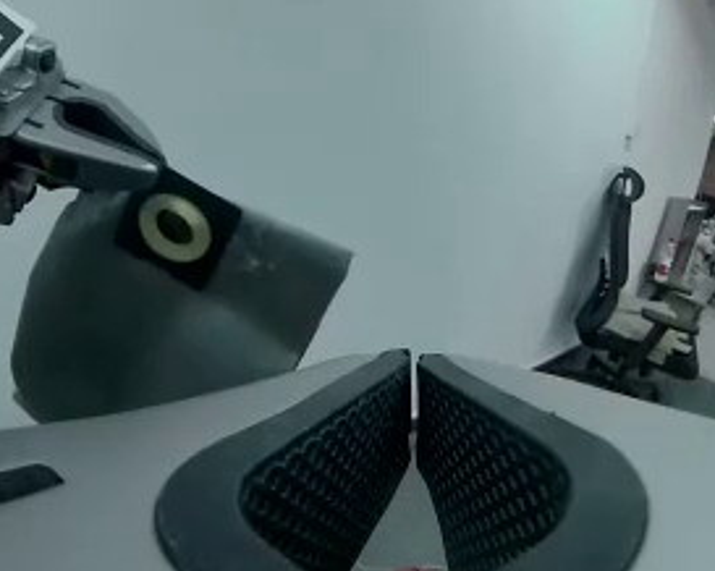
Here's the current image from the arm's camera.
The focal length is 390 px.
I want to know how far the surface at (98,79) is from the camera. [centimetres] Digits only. 55.0
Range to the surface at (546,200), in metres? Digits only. 1.322
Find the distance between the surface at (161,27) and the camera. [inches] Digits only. 21.5
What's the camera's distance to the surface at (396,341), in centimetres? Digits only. 124.9
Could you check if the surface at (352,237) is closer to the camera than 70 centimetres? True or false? false
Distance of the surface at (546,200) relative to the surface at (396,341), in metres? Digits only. 0.736
